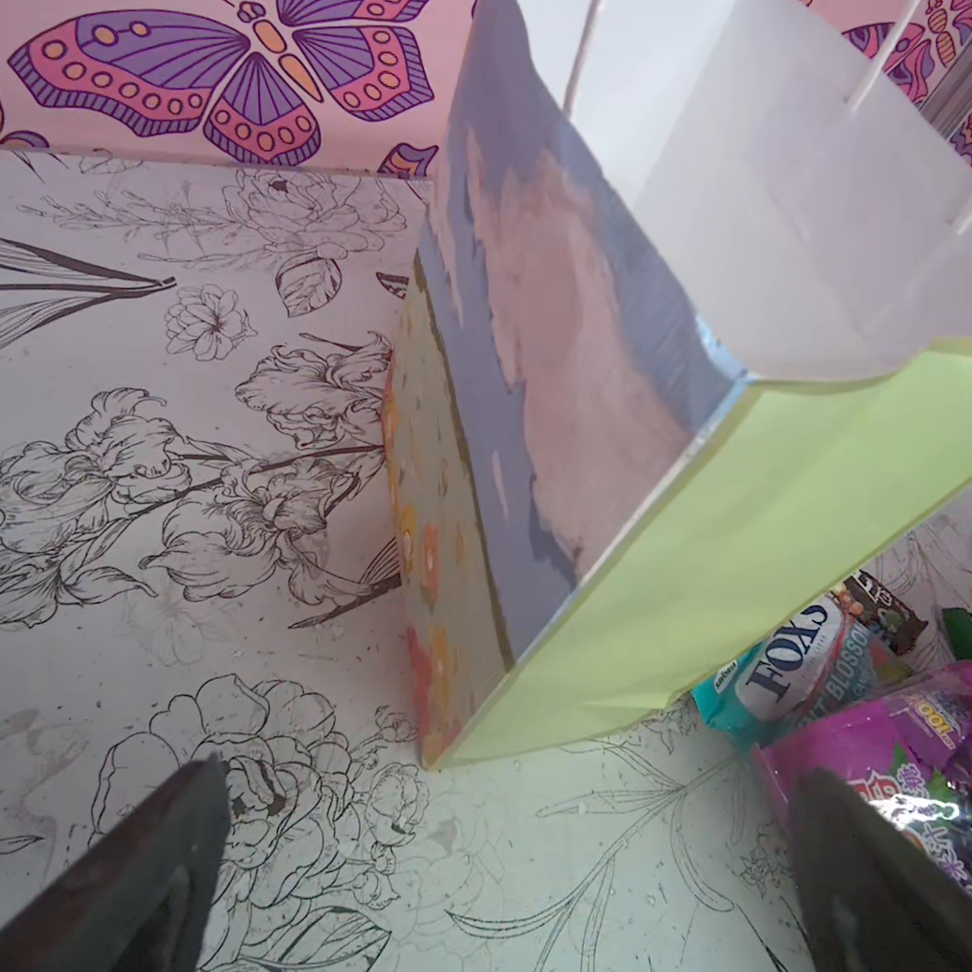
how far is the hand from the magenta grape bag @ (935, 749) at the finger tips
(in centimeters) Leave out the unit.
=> 27.5
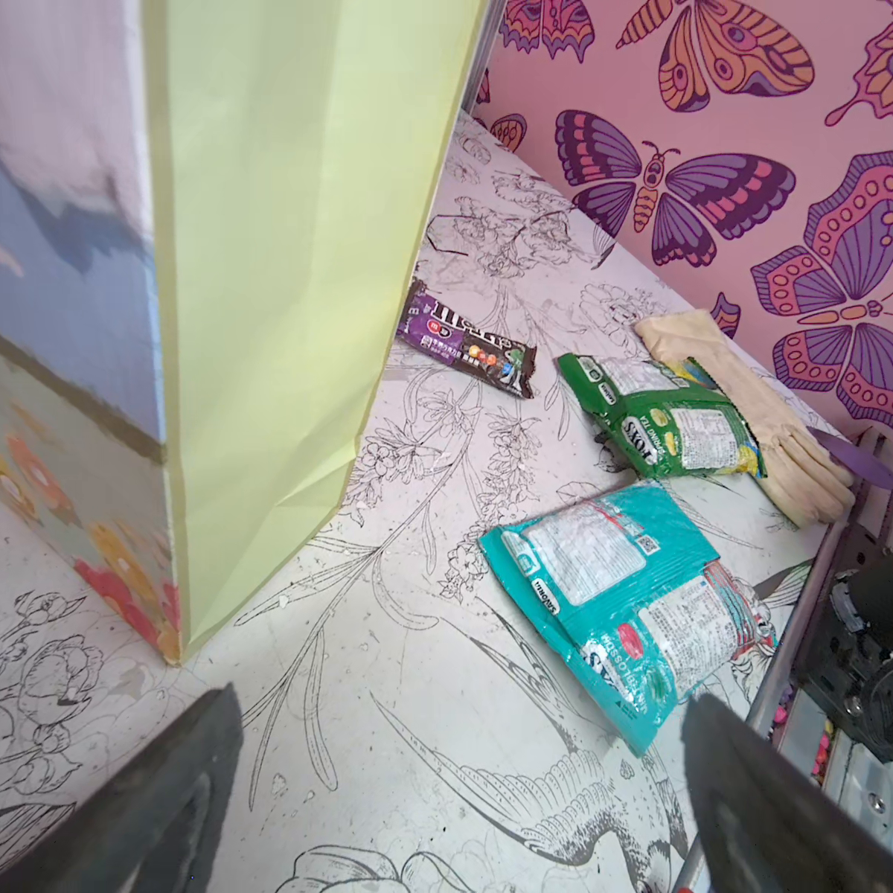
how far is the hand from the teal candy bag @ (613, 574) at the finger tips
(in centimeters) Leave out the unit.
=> 22.3
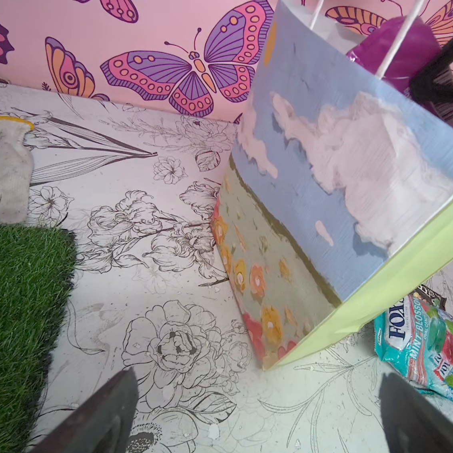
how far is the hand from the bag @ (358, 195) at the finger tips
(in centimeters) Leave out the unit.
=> 11.9
